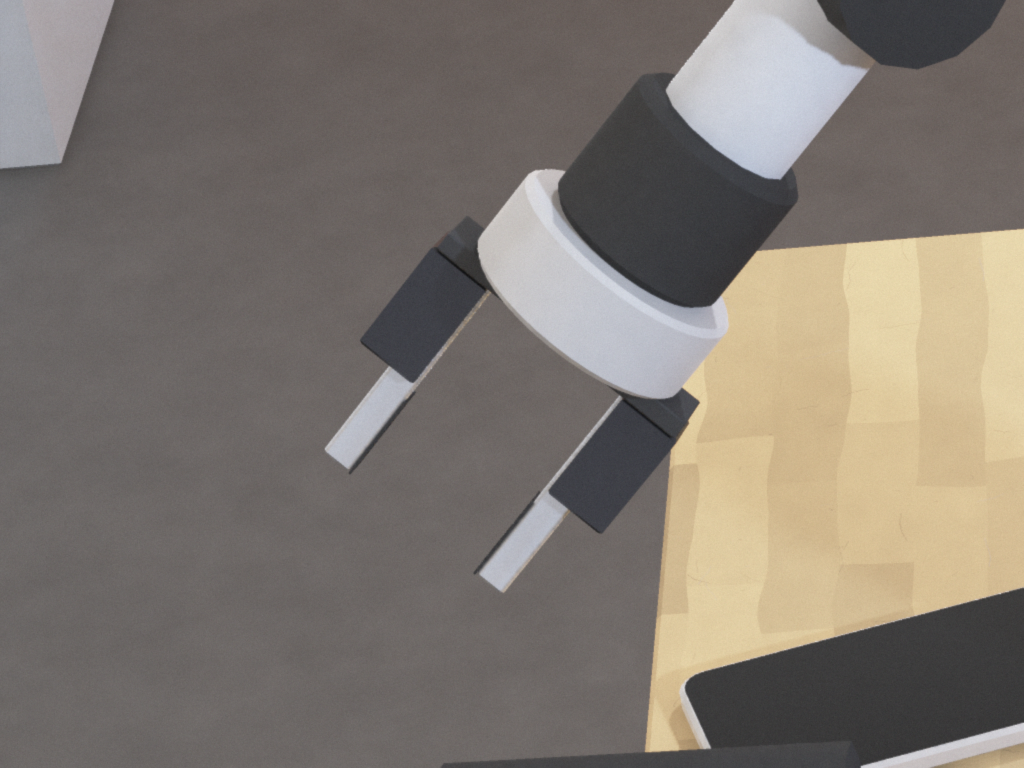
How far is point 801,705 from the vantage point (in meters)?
1.45

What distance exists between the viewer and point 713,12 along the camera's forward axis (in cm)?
341.1

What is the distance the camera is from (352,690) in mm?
2726

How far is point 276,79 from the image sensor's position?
3426 mm

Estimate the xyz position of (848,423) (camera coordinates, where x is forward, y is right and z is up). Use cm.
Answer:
(160.4, 12.8, -1.5)

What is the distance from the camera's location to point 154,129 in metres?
3.39

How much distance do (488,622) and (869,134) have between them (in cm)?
63.5

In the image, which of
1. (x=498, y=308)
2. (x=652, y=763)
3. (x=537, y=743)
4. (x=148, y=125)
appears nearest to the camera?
(x=652, y=763)

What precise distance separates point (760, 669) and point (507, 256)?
336mm

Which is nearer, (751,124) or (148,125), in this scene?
(751,124)

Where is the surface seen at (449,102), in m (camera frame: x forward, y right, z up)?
(3.352, -0.050, 0.223)

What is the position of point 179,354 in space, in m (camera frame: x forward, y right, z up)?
(3.097, -0.243, 0.022)

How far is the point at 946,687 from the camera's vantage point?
1447 mm

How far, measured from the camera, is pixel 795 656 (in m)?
1.47

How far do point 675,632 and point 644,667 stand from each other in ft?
3.92

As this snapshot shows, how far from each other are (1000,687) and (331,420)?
1.58 m

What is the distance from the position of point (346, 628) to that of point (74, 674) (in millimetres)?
182

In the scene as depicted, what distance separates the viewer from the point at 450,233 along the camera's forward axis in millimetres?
1193

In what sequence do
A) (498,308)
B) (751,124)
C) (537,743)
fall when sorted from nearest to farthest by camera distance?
(751,124) < (537,743) < (498,308)

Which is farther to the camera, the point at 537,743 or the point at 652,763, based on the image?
the point at 537,743

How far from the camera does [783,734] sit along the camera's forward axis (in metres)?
1.44

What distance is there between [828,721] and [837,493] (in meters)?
0.15
